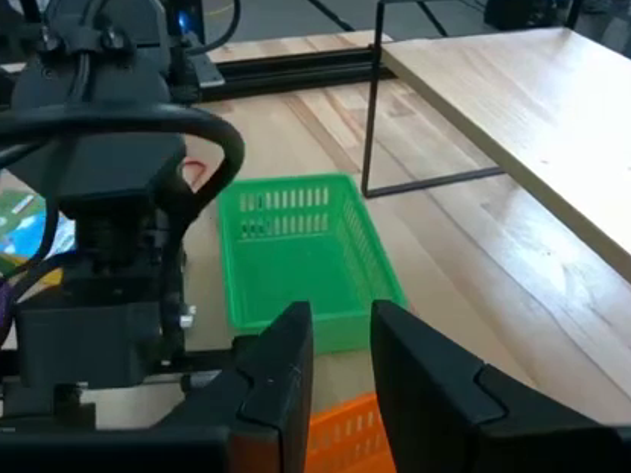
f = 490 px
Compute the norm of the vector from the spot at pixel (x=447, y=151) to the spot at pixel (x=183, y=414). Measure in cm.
roughly 54.7 cm
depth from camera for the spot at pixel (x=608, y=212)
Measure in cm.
Looks like 25.3 cm.
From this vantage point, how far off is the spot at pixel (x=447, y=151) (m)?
0.568 m, roughly.
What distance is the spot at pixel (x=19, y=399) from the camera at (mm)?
Approximately 229 mm.
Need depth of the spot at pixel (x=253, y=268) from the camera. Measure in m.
It's 0.408 m away.
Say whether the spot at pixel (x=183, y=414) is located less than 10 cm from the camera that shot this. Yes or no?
Yes
